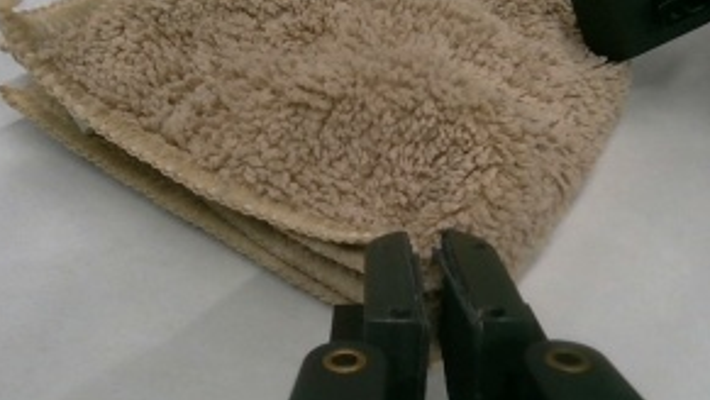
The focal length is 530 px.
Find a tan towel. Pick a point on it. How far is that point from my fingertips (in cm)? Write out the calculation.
Where the fingertips would meet: at (416, 281), depth: about 11.4 cm
Tan towel: at (333, 98), depth: about 11.7 cm
Forward = object depth - fingertip depth = 11.7 - 11.4 = 0.3 cm
Right of the fingertips: about -1.8 cm
Down from the fingertips: about -4.0 cm
Distance = sqrt(forward^2 + right^2 + down^2) = sqrt(0.3^2 + (-1.8)^2 + (-4.0)^2) = 4.4 cm
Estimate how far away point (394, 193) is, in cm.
10.9
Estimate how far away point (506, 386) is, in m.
0.073
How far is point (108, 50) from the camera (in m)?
0.120
